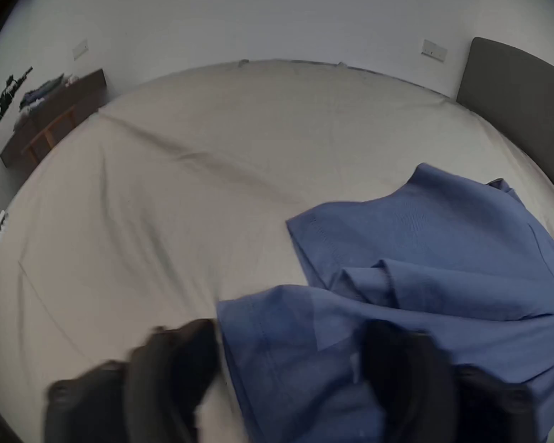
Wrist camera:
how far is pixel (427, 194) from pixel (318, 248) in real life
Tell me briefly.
It's about 4.6 in.

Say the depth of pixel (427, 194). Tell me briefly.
That's 5.8 in.

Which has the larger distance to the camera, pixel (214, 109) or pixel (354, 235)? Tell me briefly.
My answer is pixel (214, 109).

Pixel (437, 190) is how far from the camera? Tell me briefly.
Close to 5.6 in.

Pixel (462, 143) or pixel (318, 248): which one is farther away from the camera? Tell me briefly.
Farther: pixel (462, 143)

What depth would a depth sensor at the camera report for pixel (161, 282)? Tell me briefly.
Roughly 4.5 in from the viewpoint.

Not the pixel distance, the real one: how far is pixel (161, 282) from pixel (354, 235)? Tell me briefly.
The distance is about 5.2 in.

